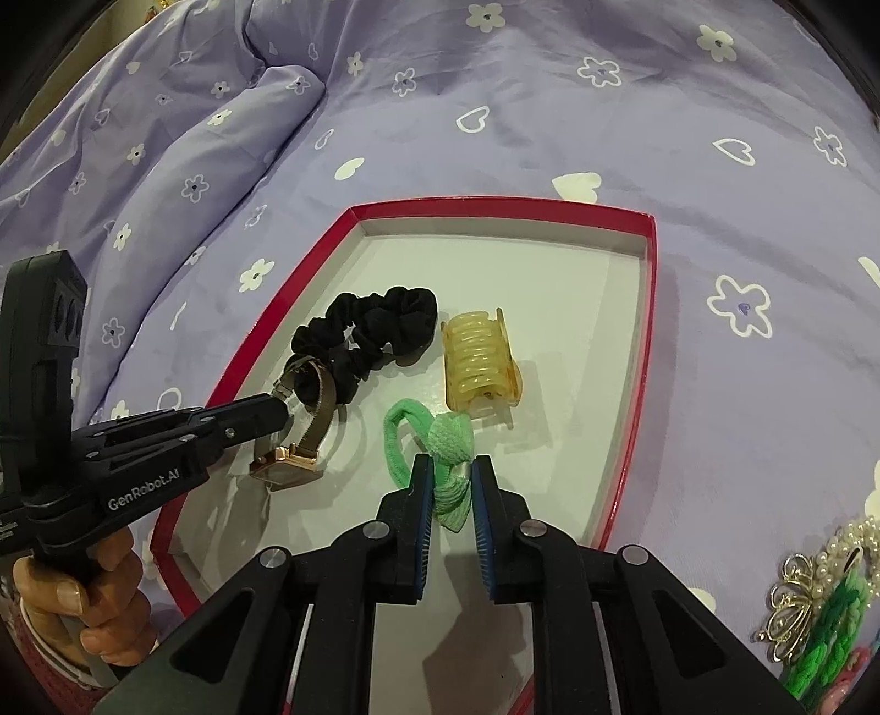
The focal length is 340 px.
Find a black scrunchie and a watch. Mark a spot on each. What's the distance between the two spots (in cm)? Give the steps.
Black scrunchie: pixel (401, 319), depth ~ 16.3 cm
Watch: pixel (291, 465), depth ~ 13.6 cm
Gap in the image plane ~ 8.3 cm
Depth gap = 16.3 - 13.6 = 2.7 cm
Distance = sqrt(gap in the image plane**2 + depth gap**2) = sqrt(8.3**2 + 2.7**2) = 8.7 cm
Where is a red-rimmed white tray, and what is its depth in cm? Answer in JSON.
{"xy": [570, 271], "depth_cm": 16.8}
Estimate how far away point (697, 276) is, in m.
0.14
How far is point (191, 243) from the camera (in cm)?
37.4
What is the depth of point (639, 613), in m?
0.04
